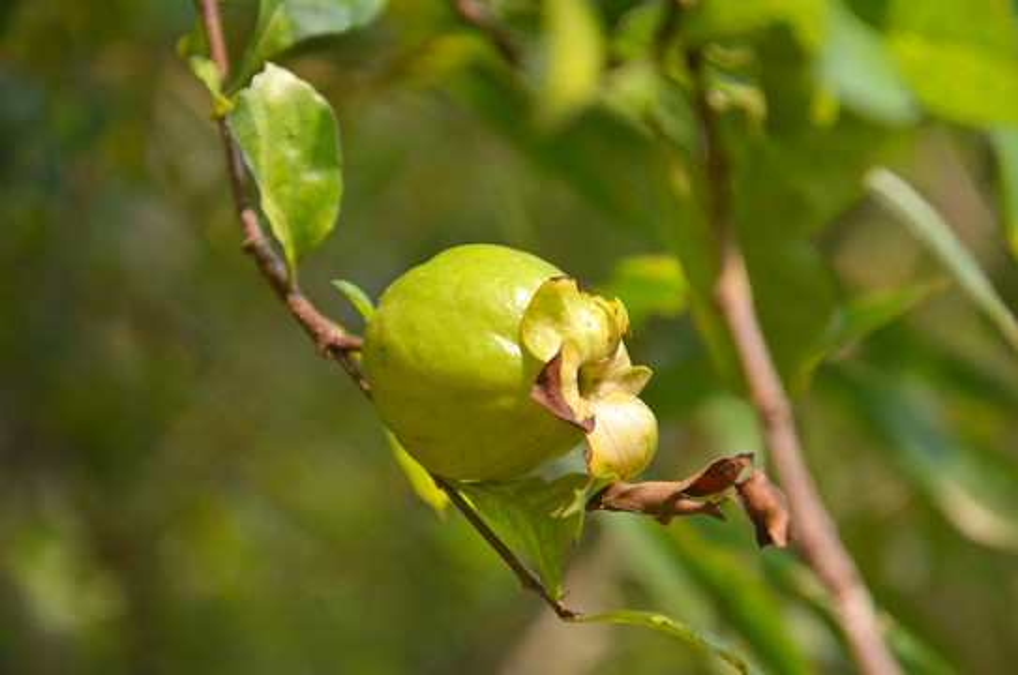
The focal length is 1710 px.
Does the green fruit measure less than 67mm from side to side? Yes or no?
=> Yes.
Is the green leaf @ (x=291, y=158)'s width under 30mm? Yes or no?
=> Yes.
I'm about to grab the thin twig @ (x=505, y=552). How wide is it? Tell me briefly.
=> Roughly 2mm.
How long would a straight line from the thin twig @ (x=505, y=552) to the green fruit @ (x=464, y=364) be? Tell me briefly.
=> Looks like 35mm.
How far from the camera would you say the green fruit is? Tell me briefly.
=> I'd estimate 308mm.
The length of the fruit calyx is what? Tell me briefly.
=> Probably 38mm.
